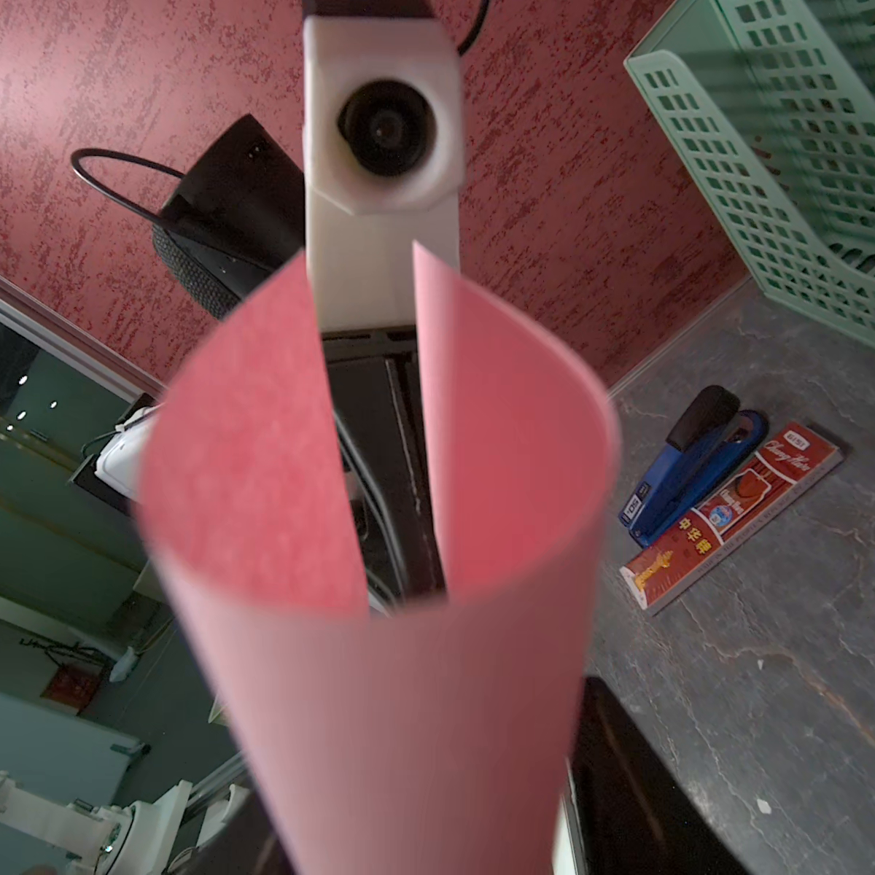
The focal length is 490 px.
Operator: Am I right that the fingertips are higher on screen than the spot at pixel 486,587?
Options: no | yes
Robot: no
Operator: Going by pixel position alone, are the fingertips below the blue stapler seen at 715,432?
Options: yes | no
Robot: yes
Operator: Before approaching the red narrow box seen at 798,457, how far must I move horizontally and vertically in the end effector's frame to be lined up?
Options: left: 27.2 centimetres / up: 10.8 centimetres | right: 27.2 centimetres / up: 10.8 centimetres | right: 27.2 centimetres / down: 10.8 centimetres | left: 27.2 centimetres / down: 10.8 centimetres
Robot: right: 27.2 centimetres / down: 10.8 centimetres
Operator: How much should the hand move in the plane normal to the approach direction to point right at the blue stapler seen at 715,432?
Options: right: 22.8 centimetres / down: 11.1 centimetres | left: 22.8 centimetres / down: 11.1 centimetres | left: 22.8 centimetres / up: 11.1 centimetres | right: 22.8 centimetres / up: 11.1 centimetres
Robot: right: 22.8 centimetres / down: 11.1 centimetres
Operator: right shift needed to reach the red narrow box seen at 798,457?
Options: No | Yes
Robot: Yes
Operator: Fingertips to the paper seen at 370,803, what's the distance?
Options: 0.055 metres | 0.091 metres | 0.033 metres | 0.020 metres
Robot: 0.055 metres
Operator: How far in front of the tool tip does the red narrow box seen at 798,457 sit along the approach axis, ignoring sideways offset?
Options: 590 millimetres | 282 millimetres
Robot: 282 millimetres
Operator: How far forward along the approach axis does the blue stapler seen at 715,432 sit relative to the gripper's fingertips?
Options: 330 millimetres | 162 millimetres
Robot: 330 millimetres
